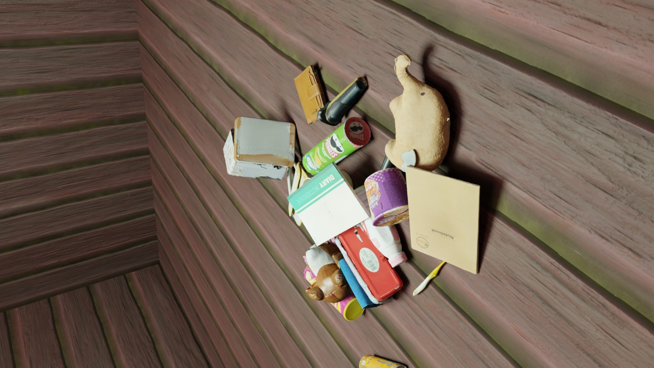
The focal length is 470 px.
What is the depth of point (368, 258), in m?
1.114
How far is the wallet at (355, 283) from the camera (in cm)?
118.4
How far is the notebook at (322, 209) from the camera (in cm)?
112.2
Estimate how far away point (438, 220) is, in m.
0.887
